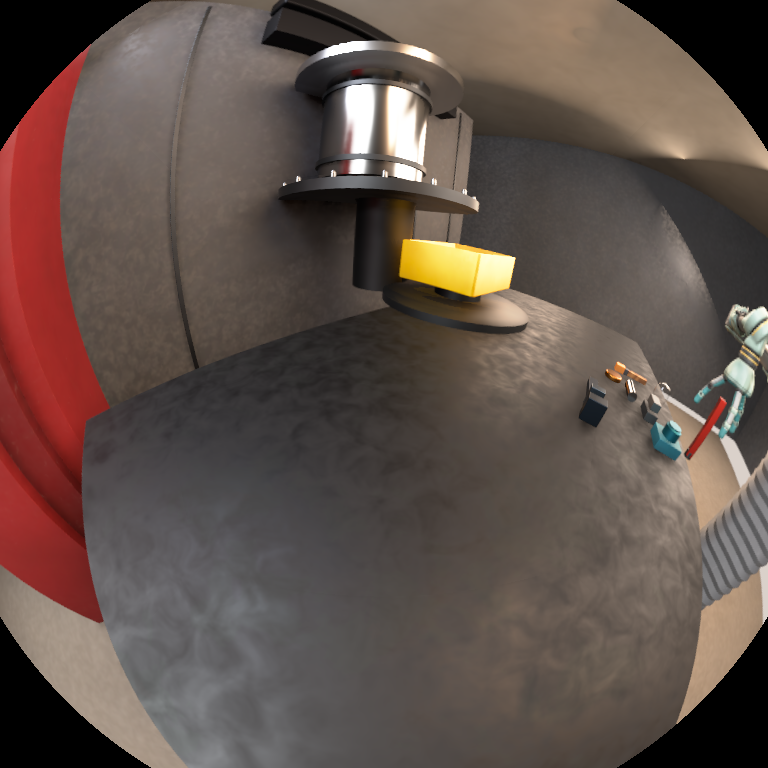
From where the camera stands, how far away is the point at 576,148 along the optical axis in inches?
85.49

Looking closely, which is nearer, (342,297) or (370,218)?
(370,218)

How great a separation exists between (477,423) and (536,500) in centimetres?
21.0

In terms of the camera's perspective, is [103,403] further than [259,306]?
No

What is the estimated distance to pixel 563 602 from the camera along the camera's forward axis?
0.738 ft

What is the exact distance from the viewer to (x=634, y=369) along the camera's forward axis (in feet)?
3.06

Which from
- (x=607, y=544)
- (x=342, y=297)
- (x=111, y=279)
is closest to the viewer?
(x=607, y=544)

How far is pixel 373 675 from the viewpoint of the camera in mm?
168

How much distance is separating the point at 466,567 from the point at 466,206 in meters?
1.29

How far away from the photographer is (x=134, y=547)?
0.732 ft

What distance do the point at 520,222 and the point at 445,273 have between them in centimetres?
372.9

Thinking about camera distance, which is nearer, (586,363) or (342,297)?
(586,363)

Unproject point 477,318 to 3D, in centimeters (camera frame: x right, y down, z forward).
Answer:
(36.8, -25.8, 100.2)

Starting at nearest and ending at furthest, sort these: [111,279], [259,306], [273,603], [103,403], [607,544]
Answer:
[273,603] < [607,544] < [111,279] < [103,403] < [259,306]

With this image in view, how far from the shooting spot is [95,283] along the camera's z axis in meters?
0.62

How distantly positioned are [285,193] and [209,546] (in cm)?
129.0

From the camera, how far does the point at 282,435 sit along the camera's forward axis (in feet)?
1.55

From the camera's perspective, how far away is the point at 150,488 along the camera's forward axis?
31.5cm

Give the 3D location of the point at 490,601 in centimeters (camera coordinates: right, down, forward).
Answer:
(13.5, 27.5, 24.6)

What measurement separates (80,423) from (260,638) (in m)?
0.85

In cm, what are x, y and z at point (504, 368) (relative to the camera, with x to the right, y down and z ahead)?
(36.7, -4.7, 76.8)

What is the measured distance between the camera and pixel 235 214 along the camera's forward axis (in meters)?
1.01

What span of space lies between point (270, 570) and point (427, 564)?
20.2 centimetres
